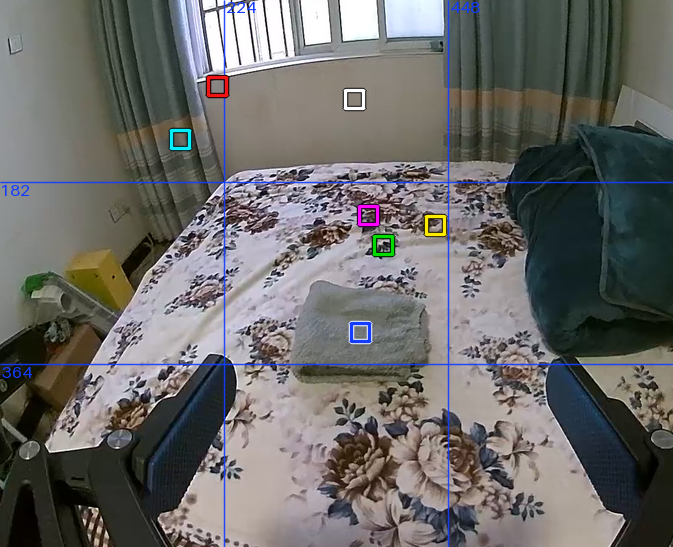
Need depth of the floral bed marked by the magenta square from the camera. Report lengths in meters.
approximately 1.3 metres
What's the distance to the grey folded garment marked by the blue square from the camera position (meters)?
approximately 0.9 metres
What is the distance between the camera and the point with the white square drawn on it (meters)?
approximately 1.7 metres
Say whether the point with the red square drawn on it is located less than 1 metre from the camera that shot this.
no
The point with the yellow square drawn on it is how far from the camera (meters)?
approximately 1.2 metres
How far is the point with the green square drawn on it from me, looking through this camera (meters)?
approximately 1.2 metres
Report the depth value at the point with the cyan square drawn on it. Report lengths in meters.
approximately 1.9 metres
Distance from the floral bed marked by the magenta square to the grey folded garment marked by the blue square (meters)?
approximately 0.5 metres
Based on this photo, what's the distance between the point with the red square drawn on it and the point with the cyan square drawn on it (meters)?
approximately 0.4 metres
